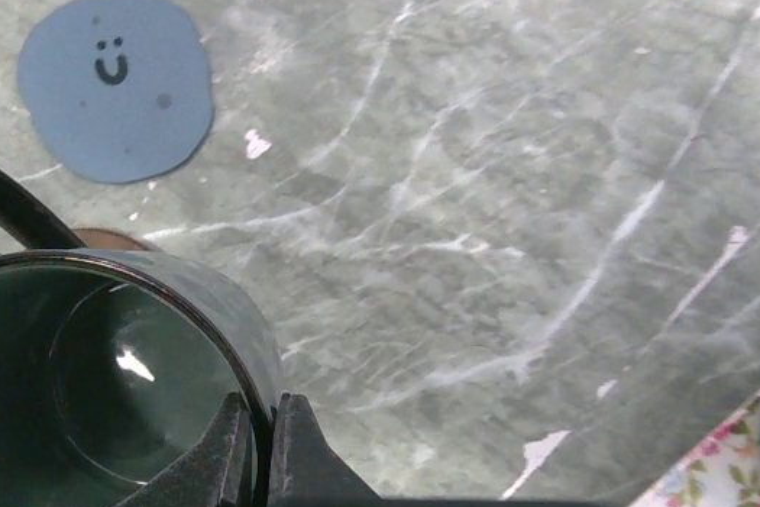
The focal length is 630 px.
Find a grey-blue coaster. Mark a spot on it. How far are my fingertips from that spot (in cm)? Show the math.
Where the fingertips would meet: pixel (272, 406), depth: about 14.9 cm
Grey-blue coaster: pixel (112, 65), depth: about 27.4 cm
Forward = object depth - fingertip depth = 27.4 - 14.9 = 12.5 cm
Right of the fingertips: about -7.5 cm
Down from the fingertips: about -13.3 cm
Distance = sqrt(forward^2 + right^2 + down^2) = sqrt(12.5^2 + (-7.5)^2 + (-13.3)^2) = 19.7 cm
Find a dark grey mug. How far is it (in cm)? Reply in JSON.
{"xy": [70, 352], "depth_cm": 18.7}
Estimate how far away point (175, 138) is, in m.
0.272
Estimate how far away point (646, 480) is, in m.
0.262
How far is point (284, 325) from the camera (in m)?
0.271
